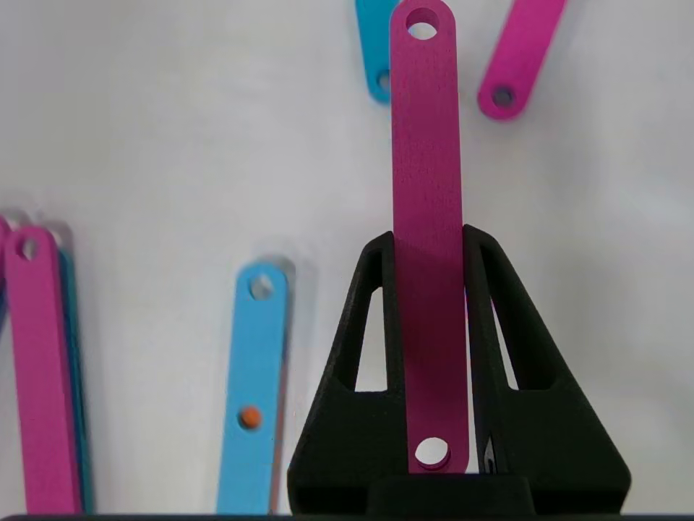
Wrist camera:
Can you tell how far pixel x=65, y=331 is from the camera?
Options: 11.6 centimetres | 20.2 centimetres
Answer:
20.2 centimetres
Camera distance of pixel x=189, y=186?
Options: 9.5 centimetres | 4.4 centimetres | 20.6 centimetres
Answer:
20.6 centimetres
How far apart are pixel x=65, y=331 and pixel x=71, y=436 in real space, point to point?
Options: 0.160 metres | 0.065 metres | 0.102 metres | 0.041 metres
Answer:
0.041 metres
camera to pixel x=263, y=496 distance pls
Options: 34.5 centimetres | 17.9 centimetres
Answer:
17.9 centimetres
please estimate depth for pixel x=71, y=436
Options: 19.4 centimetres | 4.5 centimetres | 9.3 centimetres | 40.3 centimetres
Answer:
19.4 centimetres
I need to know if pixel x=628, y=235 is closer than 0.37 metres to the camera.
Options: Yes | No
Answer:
Yes
